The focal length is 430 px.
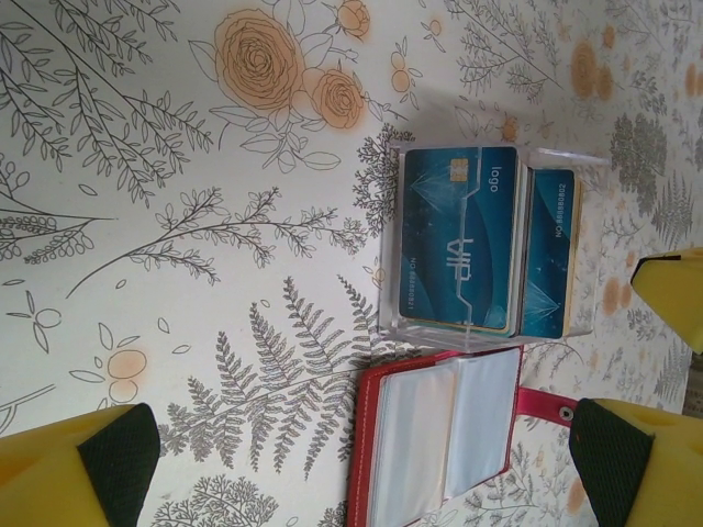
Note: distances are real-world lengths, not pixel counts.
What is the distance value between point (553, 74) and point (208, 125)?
26.9 cm

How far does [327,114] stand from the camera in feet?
0.650

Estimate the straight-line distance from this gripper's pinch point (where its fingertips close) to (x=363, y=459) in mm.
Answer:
148

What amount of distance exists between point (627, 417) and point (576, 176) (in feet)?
0.518

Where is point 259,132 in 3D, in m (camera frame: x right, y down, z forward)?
(-0.040, -0.055, 0.178)

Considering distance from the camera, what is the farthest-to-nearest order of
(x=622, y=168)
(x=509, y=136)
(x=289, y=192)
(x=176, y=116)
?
(x=622, y=168)
(x=509, y=136)
(x=289, y=192)
(x=176, y=116)

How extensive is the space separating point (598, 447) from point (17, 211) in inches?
6.64

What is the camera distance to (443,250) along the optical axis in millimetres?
213

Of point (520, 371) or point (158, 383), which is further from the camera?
point (520, 371)

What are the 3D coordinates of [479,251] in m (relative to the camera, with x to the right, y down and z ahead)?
(0.059, -0.006, 0.203)

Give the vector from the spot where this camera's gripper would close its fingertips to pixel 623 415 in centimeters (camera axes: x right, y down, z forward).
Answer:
(4.8, -0.6, -1.6)

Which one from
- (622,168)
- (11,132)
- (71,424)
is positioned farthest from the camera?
(622,168)

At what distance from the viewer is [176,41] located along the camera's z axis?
15.4 centimetres

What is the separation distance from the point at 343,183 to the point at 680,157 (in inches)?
20.39

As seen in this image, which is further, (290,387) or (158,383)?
(290,387)

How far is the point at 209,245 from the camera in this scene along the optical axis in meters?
0.170

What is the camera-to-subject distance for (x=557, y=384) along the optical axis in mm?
373

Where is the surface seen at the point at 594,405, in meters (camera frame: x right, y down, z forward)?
(0.048, 0.028, 0.084)

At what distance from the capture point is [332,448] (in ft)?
0.724

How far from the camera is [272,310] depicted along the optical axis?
191mm

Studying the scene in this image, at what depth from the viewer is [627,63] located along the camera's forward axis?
0.396 m

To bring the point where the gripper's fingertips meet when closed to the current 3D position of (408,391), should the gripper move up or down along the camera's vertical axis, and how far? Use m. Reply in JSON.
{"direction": "down", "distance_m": 0.036}

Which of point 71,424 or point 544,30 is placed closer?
point 71,424

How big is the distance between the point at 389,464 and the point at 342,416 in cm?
4.2

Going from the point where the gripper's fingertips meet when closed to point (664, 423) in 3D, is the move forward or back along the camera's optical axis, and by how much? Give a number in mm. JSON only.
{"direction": "back", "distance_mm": 19}

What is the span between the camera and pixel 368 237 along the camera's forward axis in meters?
0.221

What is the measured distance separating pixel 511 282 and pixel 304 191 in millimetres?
104
